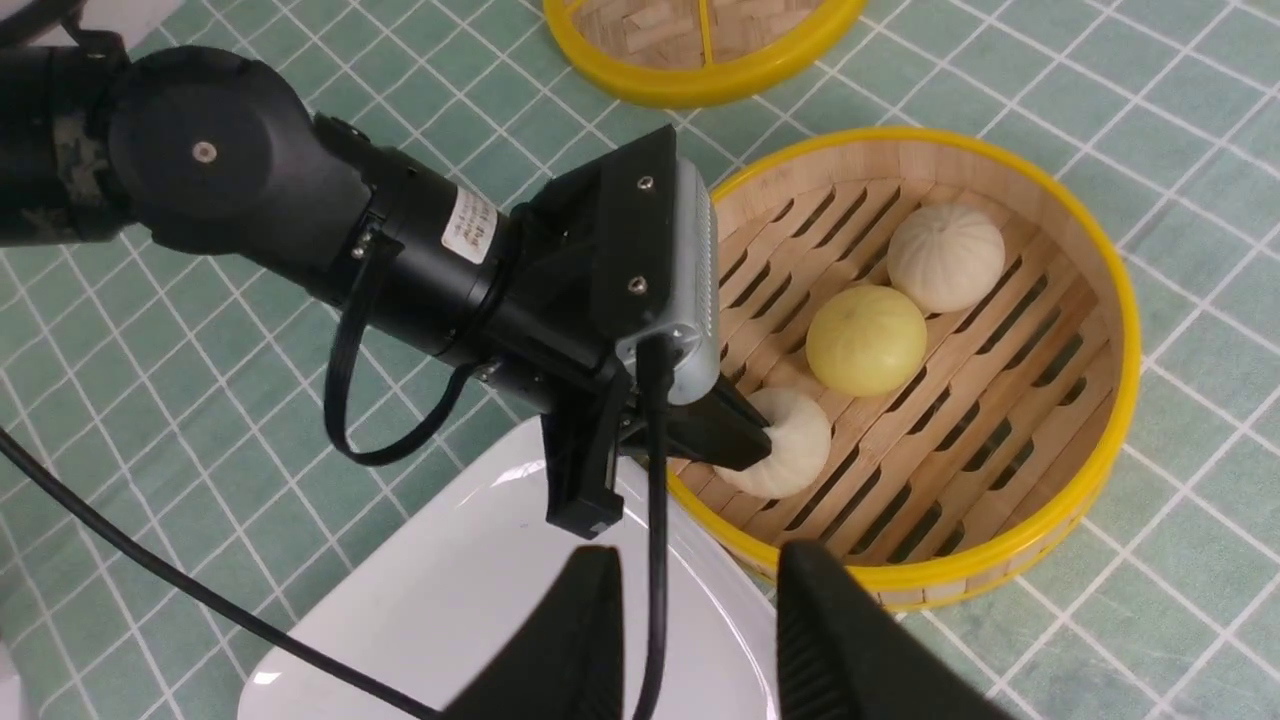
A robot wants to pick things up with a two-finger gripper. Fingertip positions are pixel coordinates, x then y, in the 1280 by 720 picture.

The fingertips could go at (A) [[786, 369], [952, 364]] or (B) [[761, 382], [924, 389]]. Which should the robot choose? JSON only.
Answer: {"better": "A", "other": "slips"}

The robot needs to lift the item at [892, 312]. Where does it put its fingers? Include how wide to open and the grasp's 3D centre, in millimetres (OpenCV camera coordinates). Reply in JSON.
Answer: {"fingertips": [[787, 367], [951, 339]], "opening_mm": 77, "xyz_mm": [100, -11, 433]}

